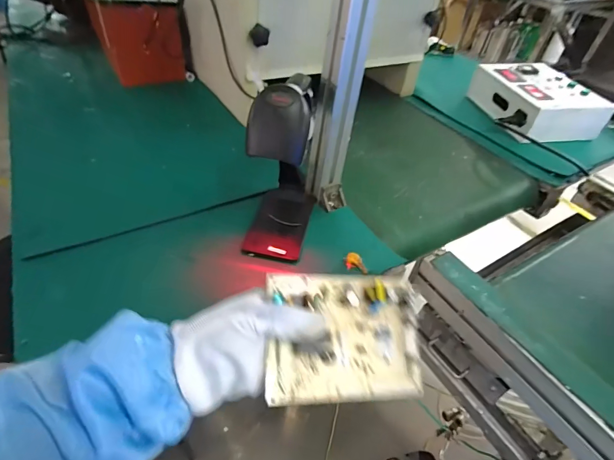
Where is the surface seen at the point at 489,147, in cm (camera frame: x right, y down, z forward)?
(39.2, -17.6, 75.3)

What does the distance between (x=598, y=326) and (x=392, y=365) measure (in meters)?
0.29

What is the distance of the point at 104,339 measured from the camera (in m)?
0.24

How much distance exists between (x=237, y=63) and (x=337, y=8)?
316mm

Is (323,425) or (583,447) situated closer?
(583,447)

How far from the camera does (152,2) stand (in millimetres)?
804

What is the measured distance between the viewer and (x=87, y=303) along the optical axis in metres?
0.42

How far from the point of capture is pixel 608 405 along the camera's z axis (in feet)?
1.15

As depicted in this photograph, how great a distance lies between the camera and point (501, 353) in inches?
16.10

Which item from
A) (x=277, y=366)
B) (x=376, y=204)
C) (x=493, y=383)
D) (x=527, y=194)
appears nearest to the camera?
(x=277, y=366)

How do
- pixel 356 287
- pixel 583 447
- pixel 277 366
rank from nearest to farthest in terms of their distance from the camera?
pixel 277 366, pixel 356 287, pixel 583 447

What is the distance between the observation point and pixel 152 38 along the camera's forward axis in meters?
0.87

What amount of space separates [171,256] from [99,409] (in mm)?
288

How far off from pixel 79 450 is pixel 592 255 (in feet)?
2.10

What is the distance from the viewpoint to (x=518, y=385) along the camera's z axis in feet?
1.32

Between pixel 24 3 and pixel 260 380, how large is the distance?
1.55m

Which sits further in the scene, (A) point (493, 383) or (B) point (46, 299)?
(A) point (493, 383)

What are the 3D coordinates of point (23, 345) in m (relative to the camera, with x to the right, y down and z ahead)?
(-0.289, 0.118, 0.358)

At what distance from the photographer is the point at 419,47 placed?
2.777 ft

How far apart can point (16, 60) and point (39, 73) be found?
2.64 inches

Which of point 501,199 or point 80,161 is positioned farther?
point 80,161

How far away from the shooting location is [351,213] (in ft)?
1.86

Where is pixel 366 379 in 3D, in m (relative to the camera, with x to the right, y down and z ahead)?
(0.051, 0.129, 0.301)
